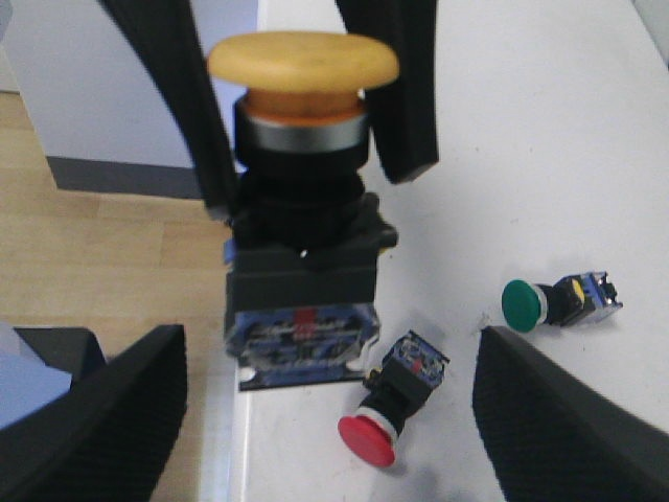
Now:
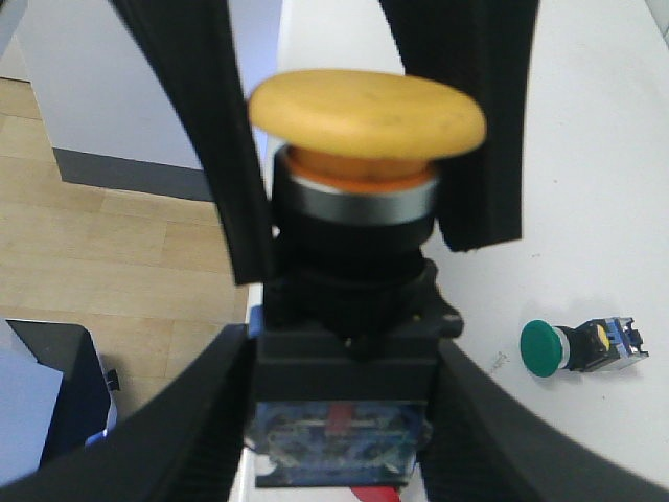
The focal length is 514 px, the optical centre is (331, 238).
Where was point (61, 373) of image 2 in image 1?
[69, 375]
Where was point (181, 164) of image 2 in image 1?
[173, 164]
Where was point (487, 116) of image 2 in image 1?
[400, 59]
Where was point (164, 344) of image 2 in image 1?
hidden
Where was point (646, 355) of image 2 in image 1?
[621, 305]
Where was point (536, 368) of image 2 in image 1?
[517, 325]
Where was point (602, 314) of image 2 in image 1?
[578, 270]
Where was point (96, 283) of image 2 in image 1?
[98, 287]
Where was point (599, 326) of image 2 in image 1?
[574, 281]
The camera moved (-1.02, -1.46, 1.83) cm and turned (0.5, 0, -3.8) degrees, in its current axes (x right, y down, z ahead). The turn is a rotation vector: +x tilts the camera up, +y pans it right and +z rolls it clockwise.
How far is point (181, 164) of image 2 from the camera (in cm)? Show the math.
In image 1: (173, 164)
Lens distortion: small
Corrected for the turn = (173, 164) rotated by (-0.5, 0, 3.8) degrees = (178, 158)
Shift in y = 158 − 164 = -6 px, too small to triangulate
Estimated depth ≈ 112.5 cm
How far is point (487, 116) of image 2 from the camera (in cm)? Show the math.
In image 1: (400, 59)
Lens distortion: small
Corrected for the turn = (400, 59) rotated by (-0.5, 0, 3.8) degrees = (411, 69)
Shift in x = 411 − 487 = -76 px
Pixels from centre = 411 − 331 = 80 px
Depth = (focal length × move right − pixels from centre × move ahead) / shift = (514 × (-1.02) − 80 × 1.83) / (-76) = (-524.28 − 146.4) / (-76) = -670.68 / (-76) = 8.8 cm
